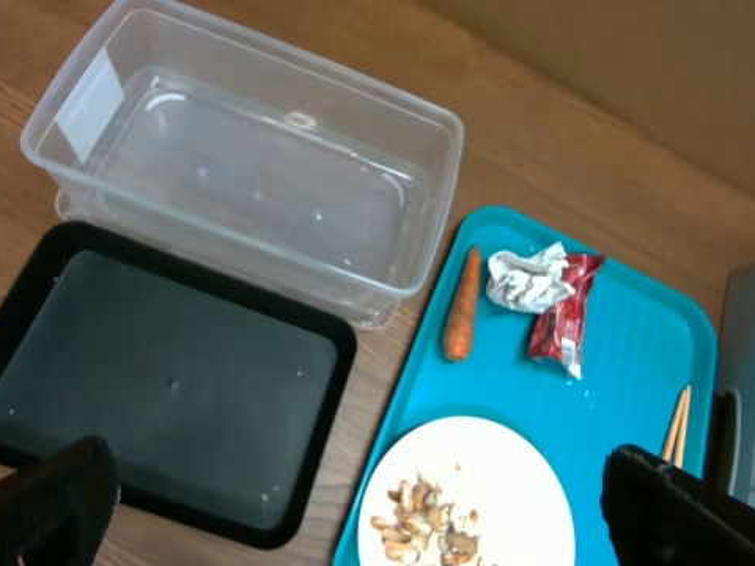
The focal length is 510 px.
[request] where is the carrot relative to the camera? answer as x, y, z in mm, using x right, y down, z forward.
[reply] 90, 39, 473
